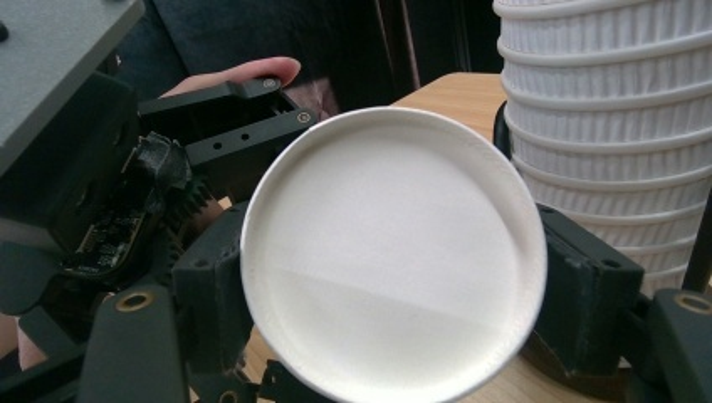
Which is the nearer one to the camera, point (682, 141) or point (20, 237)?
point (20, 237)

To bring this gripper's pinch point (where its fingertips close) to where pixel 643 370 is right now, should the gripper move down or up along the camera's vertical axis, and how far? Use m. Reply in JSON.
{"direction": "down", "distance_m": 0.020}

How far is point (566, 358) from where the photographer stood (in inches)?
2.82

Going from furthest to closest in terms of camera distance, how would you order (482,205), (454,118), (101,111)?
(454,118), (101,111), (482,205)

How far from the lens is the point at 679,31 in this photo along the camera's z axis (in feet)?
0.315

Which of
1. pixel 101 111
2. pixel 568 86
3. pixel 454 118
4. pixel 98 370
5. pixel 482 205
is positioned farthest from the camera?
pixel 454 118

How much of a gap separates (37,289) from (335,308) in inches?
3.45

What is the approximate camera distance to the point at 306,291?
6.8 cm

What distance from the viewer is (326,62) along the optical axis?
4.275 feet

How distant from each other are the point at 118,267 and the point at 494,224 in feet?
0.337

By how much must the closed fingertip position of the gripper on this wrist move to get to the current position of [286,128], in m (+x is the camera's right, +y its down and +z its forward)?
(-0.034, -0.035, 0.021)

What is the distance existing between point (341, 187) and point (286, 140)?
0.228ft

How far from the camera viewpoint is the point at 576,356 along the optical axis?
0.069m

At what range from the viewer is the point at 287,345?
6.5cm

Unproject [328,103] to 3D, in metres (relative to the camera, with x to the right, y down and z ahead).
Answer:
(-0.098, -0.371, 1.366)

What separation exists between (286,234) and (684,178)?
0.128m

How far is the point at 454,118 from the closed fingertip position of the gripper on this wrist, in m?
0.411

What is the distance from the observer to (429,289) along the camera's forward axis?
0.222 ft

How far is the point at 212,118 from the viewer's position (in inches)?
5.37

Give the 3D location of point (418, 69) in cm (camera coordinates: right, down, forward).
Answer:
(26.9, -55.3, 151.6)

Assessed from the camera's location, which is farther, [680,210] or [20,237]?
[680,210]

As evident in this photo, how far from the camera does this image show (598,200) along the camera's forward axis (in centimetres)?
12.9

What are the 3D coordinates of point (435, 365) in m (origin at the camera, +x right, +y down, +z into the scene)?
(0.014, 0.029, 0.064)

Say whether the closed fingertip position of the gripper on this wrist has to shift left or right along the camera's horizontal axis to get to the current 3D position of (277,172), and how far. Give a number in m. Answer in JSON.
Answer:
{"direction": "left", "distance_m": 0.024}

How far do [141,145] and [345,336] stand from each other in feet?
0.322

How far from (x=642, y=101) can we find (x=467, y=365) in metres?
0.097
